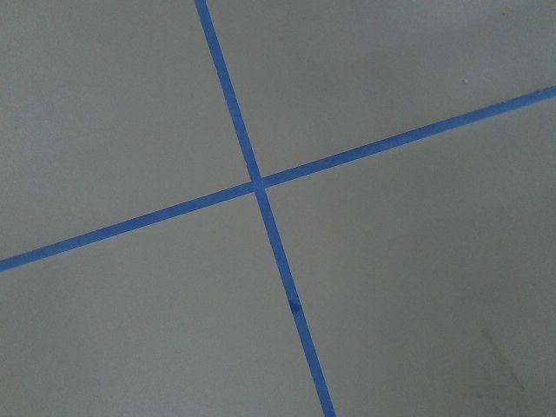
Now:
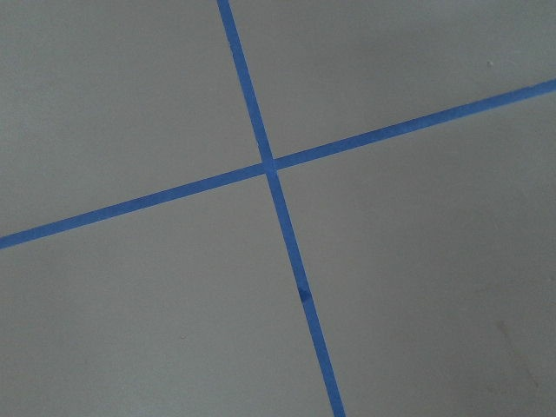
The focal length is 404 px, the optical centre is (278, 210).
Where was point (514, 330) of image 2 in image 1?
[498, 336]
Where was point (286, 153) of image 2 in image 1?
[273, 171]
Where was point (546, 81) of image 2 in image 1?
[520, 96]
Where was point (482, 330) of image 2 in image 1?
[467, 337]
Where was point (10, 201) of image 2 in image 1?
[12, 224]
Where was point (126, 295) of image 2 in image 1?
[124, 312]
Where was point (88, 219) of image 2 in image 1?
[86, 240]
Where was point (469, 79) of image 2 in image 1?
[446, 96]
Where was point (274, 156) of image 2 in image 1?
[262, 175]
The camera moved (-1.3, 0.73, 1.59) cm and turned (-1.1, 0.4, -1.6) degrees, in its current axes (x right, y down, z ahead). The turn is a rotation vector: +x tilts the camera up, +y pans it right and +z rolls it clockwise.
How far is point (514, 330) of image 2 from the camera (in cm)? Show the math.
In image 1: (498, 336)
Lens distortion: small
Without the rotation = (498, 336) rotated by (1.1, -0.4, 1.6) degrees = (490, 333)
Parallax in x = 490 - 514 = -24 px
Pixels from centre = 490 - 278 = 212 px
Depth = (focal length × move right - pixels from centre × move ahead) / parallax = (404 × (-1.3) - 212 × 1.59) / (-24) = (-525.2 - 337.08) / (-24) = -862.28 / (-24) = 35.9 cm
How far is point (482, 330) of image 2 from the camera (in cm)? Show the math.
In image 1: (467, 337)
Lens distortion: small
Without the rotation = (467, 337) rotated by (1.1, -0.4, 1.6) degrees = (459, 333)
Parallax in x = 459 - 482 = -23 px
Pixels from centre = 459 - 278 = 181 px
Depth = (focal length × move right - pixels from centre × move ahead) / parallax = (404 × (-1.3) - 181 × 1.59) / (-23) = (-525.2 - 287.79) / (-23) = -812.99 / (-23) = 35.3 cm
